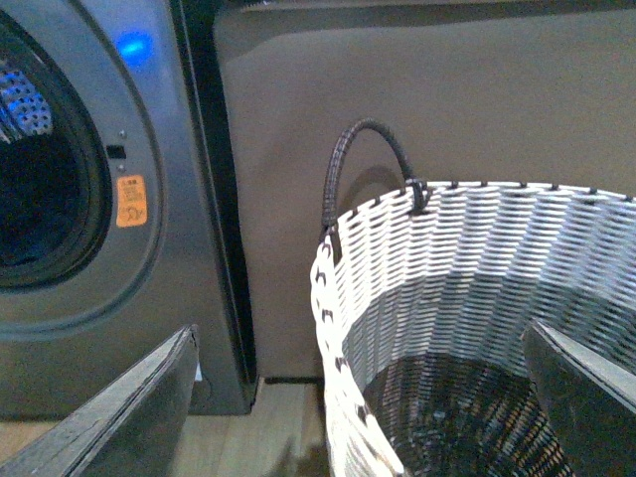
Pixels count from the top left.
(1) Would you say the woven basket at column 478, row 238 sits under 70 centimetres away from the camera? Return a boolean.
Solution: True
